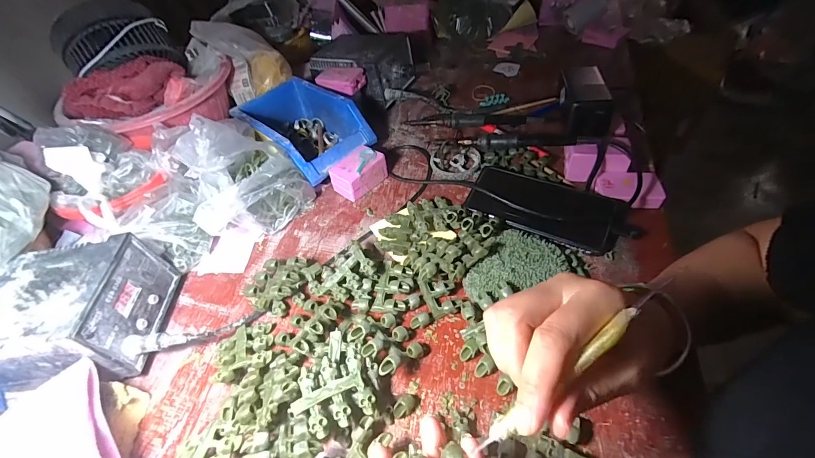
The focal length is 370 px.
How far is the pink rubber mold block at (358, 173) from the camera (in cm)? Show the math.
Edges: (334, 190), (384, 155)
Real size across the view ≈ 8.4 cm
Apparent size = √((384 − 334)² + (190 − 155)²) = 61 px
Depth = focal length × real size / apparent size = 370 × 8.4 / 61 = 51.0 cm
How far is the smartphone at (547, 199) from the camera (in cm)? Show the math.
Edges: (470, 192), (618, 236)
Real size across the view ≈ 18.2 cm
Apparent size = √((618 − 470)² + (236 − 192)²) = 154 px
Depth = focal length × real size / apparent size = 370 × 18.2 / 154 = 43.7 cm
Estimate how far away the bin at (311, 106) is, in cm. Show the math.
Edges: (242, 104), (327, 178)
Real size across the view ≈ 17.0 cm
Apparent size = √((327 − 242)² + (178 − 104)²) = 113 px
Depth = focal length × real size / apparent size = 370 × 17.0 / 113 = 55.7 cm
